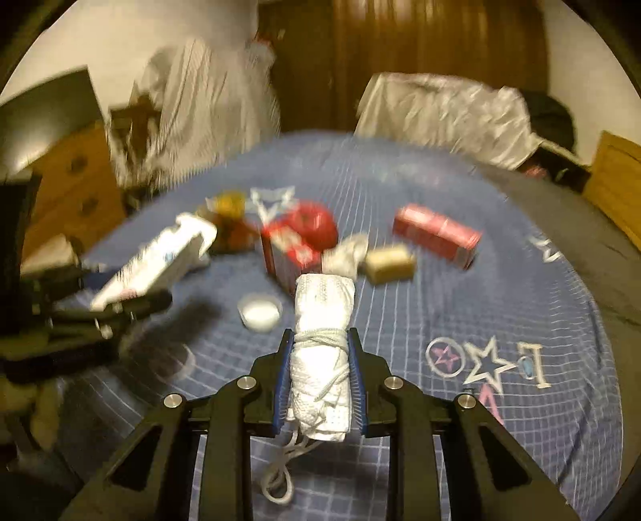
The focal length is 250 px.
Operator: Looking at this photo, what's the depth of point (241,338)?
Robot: 20.7 cm
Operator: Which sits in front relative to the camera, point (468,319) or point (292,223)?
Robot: point (468,319)
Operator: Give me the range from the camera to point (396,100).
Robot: 111.2 cm
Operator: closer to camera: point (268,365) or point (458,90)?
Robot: point (268,365)
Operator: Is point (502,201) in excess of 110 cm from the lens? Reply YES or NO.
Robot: NO
